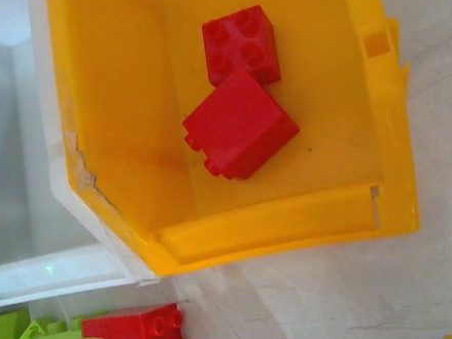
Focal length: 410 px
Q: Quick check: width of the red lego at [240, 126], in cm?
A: 4 cm
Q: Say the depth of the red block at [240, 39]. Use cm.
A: 19 cm from the camera.
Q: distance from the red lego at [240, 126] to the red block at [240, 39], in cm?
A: About 5 cm.
